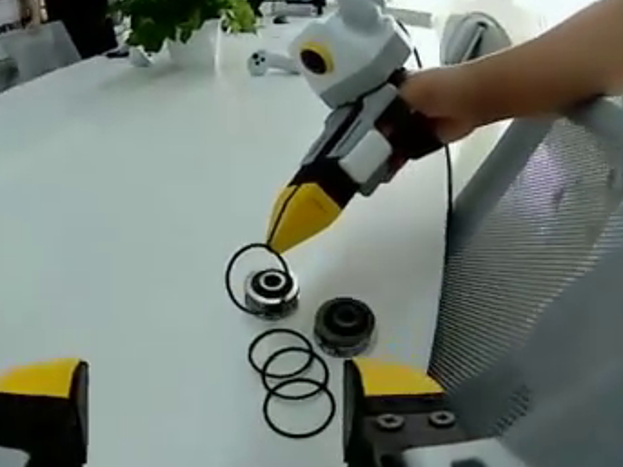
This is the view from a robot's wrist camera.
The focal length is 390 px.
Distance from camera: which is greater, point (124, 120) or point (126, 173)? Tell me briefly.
Point (124, 120) is the more distant one.
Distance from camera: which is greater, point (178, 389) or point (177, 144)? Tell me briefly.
Point (177, 144) is the more distant one.
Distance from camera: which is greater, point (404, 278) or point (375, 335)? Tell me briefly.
Point (404, 278) is the more distant one.
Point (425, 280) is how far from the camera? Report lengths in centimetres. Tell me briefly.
Depth: 32.3 cm.
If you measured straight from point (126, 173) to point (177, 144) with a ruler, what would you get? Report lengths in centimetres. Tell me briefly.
Approximately 9.9 cm.
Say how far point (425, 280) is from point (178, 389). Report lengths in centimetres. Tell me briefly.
I'd say 21.5 cm.
